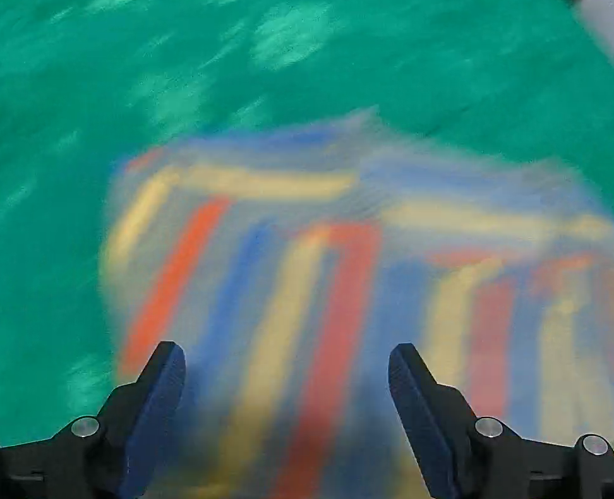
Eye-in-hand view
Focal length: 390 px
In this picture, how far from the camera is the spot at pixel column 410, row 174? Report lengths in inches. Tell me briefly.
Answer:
Somewhere near 9.0 in.
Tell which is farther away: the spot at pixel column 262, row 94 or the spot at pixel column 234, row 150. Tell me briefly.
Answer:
the spot at pixel column 262, row 94
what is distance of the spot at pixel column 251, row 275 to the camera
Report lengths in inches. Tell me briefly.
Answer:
Roughly 7.1 in from the viewpoint.
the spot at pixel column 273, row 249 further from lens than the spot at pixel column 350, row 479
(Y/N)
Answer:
Y.
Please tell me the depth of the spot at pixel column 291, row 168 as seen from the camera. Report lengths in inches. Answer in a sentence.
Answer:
Its depth is about 8.3 in.
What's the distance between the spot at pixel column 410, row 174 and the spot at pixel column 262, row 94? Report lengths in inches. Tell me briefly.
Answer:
~4.4 in
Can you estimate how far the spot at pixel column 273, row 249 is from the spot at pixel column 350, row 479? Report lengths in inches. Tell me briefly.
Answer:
Roughly 4.4 in in a straight line.
